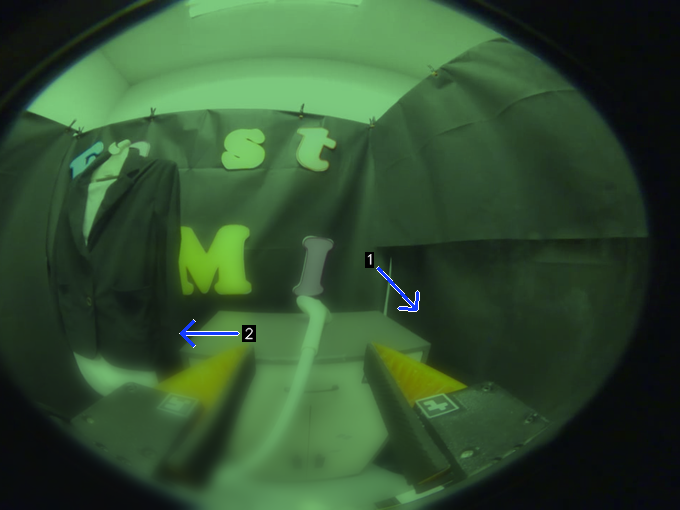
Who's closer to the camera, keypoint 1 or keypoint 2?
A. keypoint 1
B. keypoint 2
B. keypoint 2

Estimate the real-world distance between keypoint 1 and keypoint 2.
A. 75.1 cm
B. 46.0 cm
A. 75.1 cm

